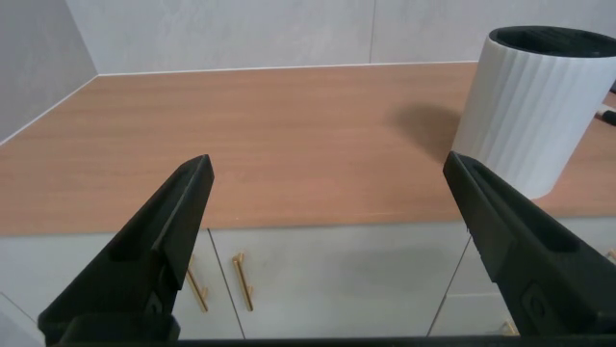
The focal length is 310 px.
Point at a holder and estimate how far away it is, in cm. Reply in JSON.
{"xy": [534, 106], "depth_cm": 33.1}
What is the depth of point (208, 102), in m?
0.666
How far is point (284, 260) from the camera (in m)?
0.459
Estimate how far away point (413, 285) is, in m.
0.514
